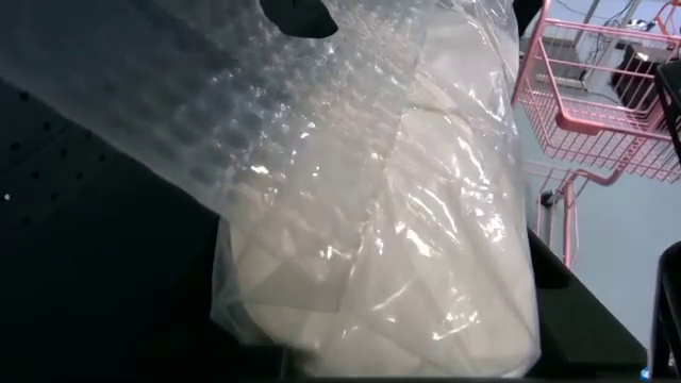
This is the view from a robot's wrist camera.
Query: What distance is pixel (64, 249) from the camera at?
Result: 25.8cm.
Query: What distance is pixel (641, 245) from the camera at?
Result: 138.7cm.
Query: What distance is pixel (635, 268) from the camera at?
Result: 130.8cm.
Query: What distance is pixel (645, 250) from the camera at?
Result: 137.4cm.
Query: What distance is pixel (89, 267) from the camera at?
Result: 25.3cm.
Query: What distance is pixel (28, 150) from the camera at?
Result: 24.3cm.
